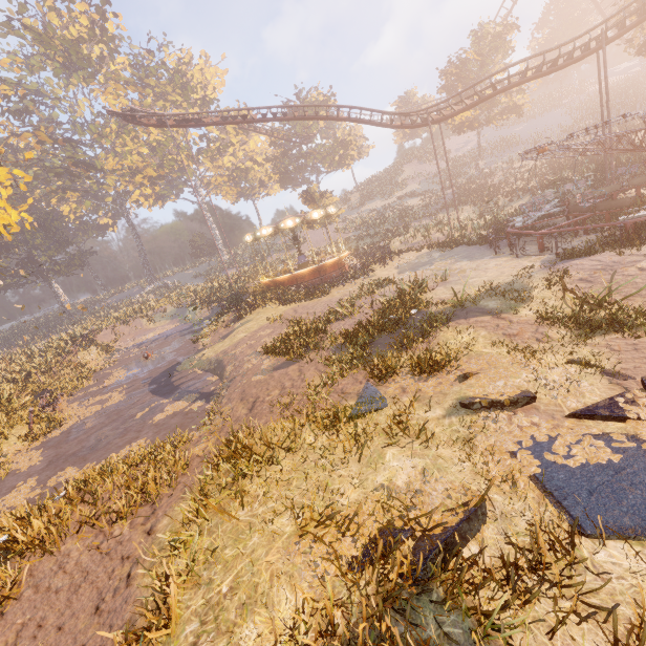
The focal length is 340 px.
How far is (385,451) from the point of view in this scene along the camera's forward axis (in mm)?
5337

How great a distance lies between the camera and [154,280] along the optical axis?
60.5 metres

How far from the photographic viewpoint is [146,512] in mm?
6142

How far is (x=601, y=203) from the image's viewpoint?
14.0 metres

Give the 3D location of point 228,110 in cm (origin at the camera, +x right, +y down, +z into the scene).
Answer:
(-786, -1760, 2816)

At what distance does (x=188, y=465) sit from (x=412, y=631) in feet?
19.6

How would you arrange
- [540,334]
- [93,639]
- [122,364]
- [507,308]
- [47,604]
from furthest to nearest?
[122,364] → [507,308] → [540,334] → [47,604] → [93,639]

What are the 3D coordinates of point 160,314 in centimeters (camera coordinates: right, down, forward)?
(-1669, -91, 3482)

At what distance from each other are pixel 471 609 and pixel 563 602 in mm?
874

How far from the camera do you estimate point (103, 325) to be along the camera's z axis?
3375 cm

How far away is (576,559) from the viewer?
326 cm

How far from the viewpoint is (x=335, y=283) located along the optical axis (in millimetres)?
22902

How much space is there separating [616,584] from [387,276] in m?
17.7

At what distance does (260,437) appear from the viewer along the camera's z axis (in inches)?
240

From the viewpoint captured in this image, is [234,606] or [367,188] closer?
[234,606]

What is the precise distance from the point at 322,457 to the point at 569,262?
10.9 meters

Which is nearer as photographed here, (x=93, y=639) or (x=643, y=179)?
(x=93, y=639)

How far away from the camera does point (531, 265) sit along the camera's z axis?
40.8 feet

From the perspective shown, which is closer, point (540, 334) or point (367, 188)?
point (540, 334)

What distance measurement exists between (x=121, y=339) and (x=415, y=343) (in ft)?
102

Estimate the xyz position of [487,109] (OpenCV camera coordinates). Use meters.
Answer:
(18.79, -24.41, 38.49)

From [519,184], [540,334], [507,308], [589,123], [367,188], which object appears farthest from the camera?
[367,188]

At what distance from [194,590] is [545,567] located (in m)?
3.70
